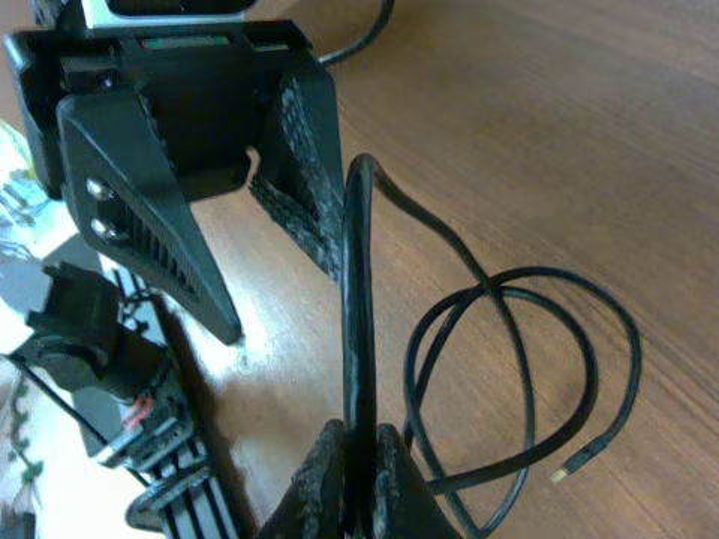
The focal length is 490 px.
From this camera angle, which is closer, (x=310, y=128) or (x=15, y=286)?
(x=310, y=128)

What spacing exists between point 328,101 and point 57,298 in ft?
1.08

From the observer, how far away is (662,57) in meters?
0.51

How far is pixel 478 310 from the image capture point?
0.43 metres

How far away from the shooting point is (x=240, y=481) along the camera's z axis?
1.420 ft

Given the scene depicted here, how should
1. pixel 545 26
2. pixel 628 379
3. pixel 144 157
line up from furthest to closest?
pixel 545 26, pixel 628 379, pixel 144 157

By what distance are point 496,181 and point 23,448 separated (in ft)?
6.17

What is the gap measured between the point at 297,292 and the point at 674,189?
1.227 feet

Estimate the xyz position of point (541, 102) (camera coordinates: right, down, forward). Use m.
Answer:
(0.205, -0.188, 0.540)

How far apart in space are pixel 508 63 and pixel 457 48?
87mm

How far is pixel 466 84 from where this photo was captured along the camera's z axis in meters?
0.60

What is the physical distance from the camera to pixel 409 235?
0.51 meters

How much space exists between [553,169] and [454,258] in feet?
0.45

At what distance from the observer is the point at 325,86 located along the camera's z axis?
178 millimetres

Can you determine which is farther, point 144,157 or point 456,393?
point 456,393

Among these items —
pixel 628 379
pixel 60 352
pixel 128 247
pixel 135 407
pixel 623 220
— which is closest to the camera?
pixel 128 247

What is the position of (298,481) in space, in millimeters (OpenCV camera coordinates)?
(-9, 30, 69)

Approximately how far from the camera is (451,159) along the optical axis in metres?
0.54

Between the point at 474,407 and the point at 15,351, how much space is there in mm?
364

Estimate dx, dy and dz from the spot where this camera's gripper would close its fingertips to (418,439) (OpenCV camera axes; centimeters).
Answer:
(4.5, 9.7, 28.3)

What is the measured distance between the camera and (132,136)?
0.463 ft

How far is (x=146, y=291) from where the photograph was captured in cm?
57.0

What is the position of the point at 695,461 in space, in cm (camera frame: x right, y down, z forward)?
(22.2, 12.7, 31.5)

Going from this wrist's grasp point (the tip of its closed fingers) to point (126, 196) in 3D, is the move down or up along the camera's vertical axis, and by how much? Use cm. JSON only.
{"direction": "up", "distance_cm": 5.6}

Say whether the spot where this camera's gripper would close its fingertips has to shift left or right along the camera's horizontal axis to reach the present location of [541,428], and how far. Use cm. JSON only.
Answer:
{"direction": "right", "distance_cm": 13.5}

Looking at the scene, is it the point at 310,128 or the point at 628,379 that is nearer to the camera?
the point at 310,128

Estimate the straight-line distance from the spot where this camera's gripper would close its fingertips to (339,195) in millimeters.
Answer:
95
